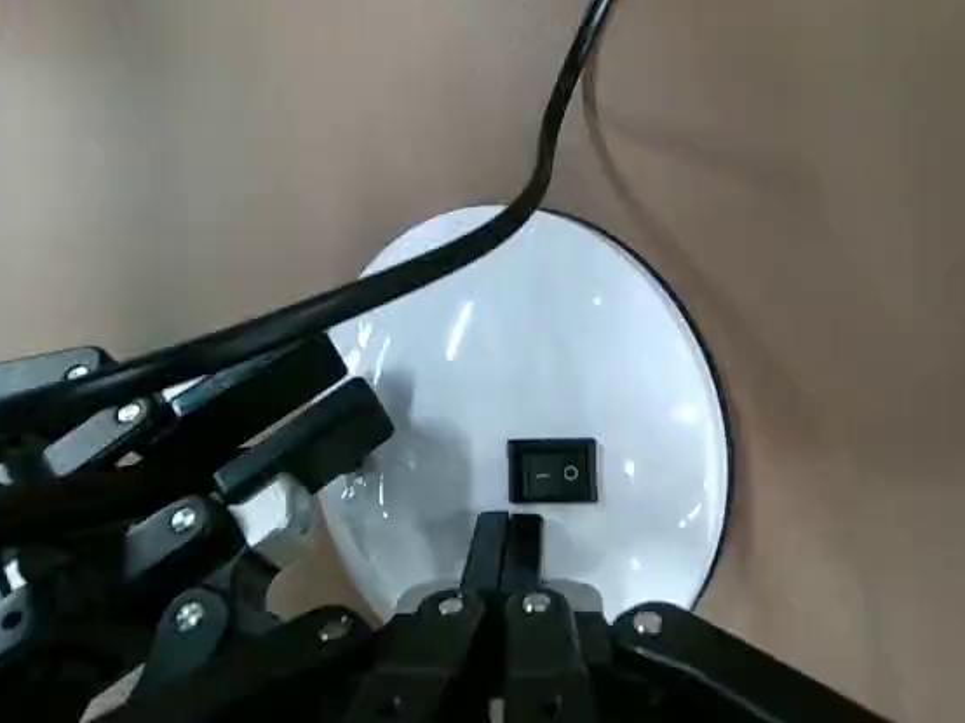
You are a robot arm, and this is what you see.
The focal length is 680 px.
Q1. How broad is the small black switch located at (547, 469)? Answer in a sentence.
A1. The real width of the small black switch located at (547, 469) is roughly 1.6 cm.

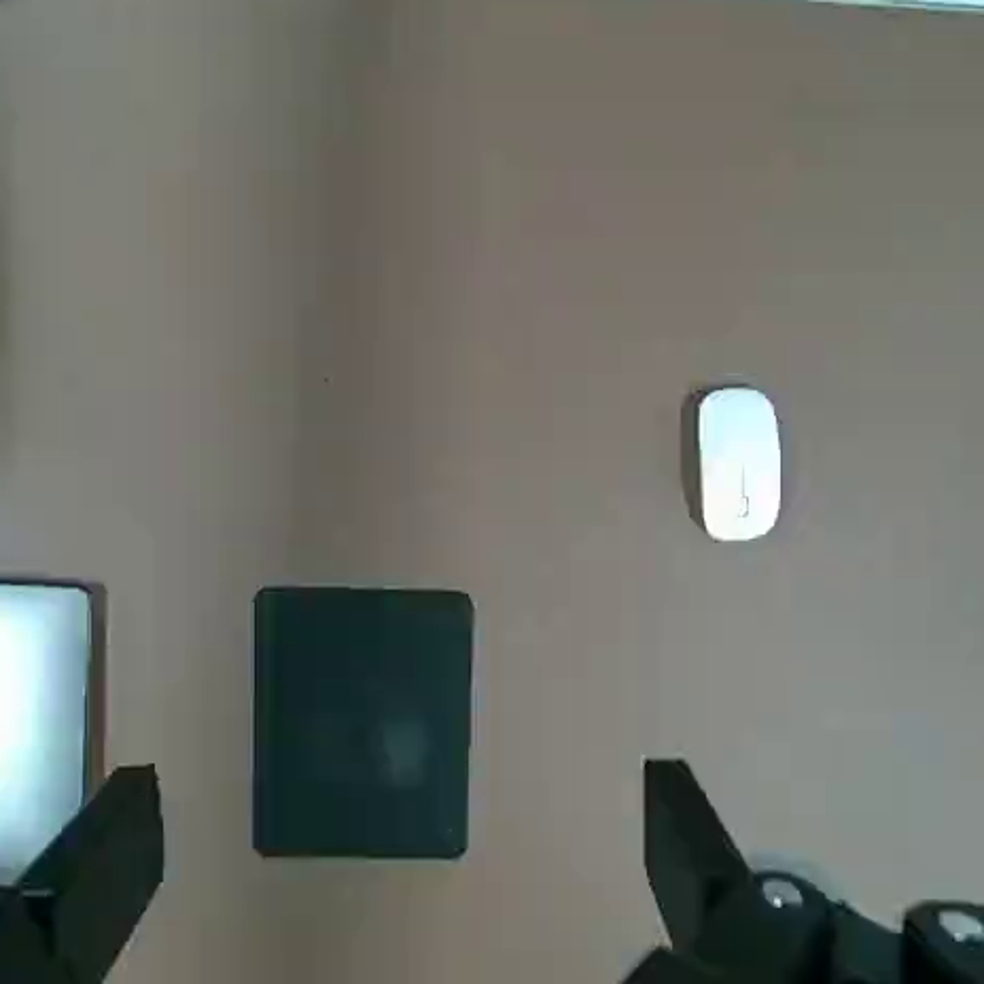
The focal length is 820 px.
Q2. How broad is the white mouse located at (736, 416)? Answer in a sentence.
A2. The real width of the white mouse located at (736, 416) is roughly 6.0 cm.

